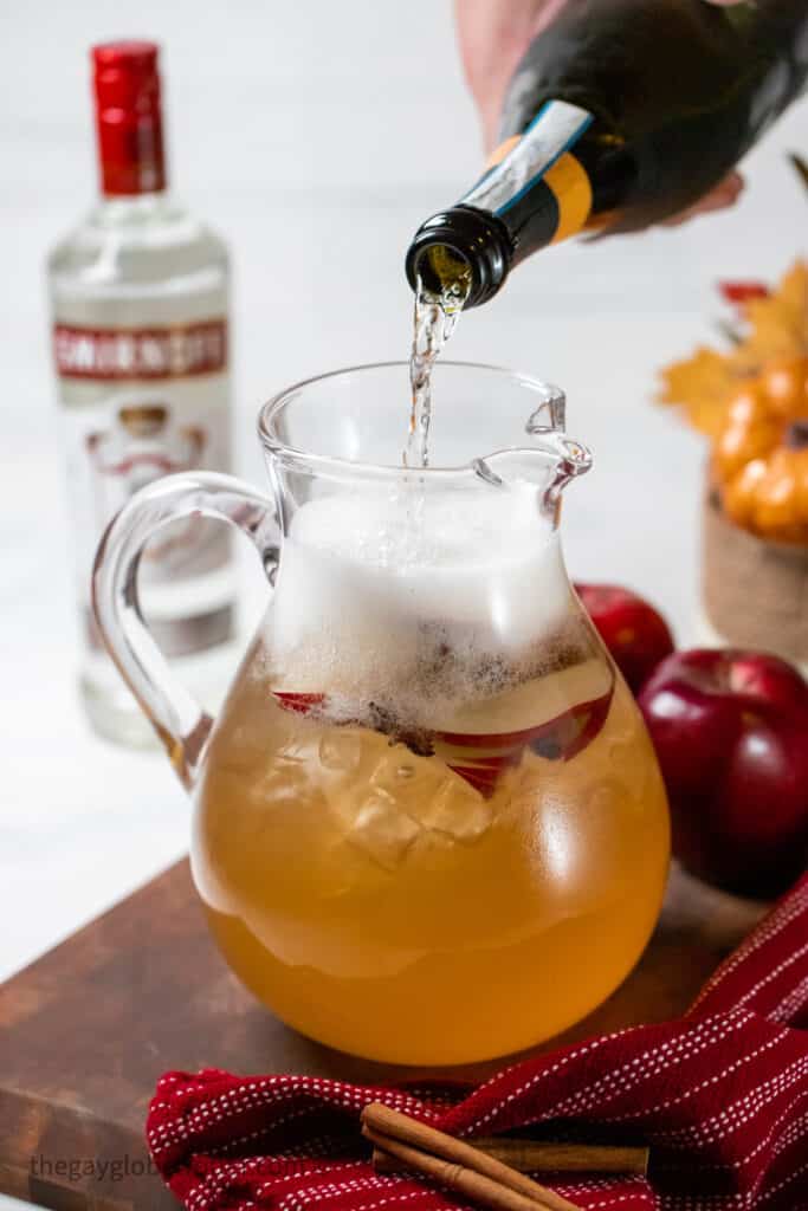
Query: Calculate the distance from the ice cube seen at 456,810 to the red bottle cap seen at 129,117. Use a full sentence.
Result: Going straight from the ice cube seen at 456,810 to the red bottle cap seen at 129,117 covers 430 millimetres.
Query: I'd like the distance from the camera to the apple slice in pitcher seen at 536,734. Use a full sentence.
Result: Along the camera's viewing axis, the apple slice in pitcher seen at 536,734 is 785 millimetres out.
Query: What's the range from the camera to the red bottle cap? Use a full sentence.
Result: The red bottle cap lies at roughly 1083 millimetres from the camera.
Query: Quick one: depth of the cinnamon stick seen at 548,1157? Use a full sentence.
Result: Along the camera's viewing axis, the cinnamon stick seen at 548,1157 is 773 millimetres out.
